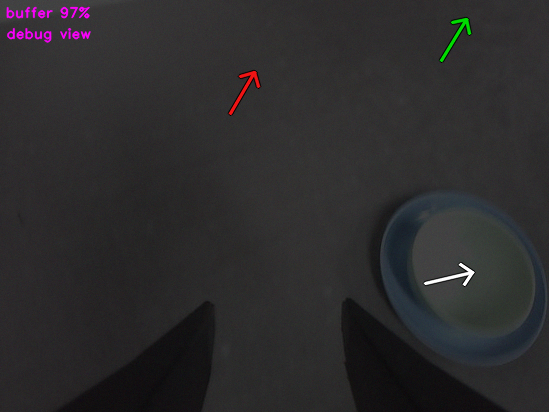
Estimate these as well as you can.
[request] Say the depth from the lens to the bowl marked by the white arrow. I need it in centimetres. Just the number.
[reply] 49.9
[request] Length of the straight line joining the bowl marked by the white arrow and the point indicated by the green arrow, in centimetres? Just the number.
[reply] 45.3
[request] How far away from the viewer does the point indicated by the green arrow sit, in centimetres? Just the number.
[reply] 70.6
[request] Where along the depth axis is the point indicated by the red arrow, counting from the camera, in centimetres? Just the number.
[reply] 58.3
